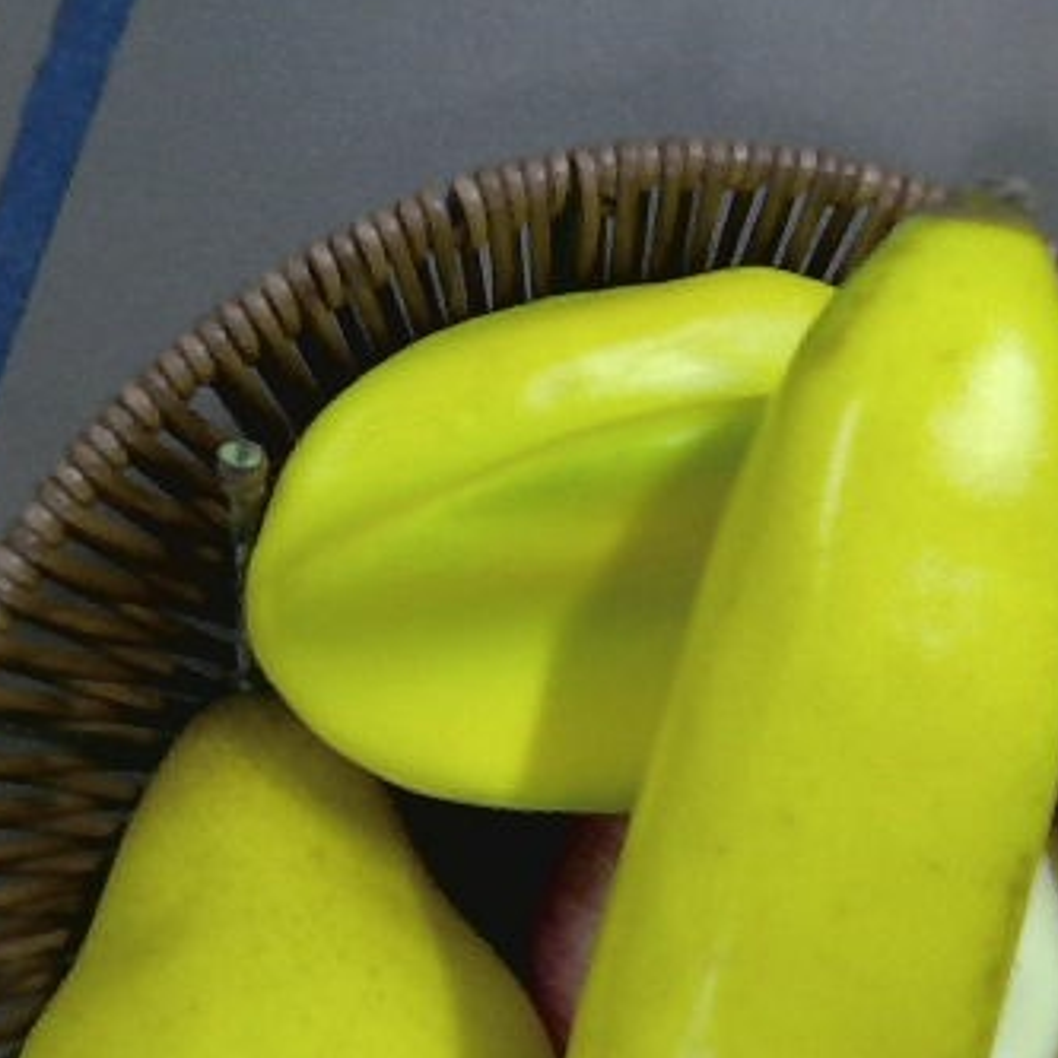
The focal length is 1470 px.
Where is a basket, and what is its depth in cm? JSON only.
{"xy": [93, 637], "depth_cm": 19.9}
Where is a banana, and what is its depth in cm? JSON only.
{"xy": [849, 789], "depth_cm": 13.9}
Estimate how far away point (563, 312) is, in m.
0.20
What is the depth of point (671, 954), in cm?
14.3
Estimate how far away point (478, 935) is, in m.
0.19
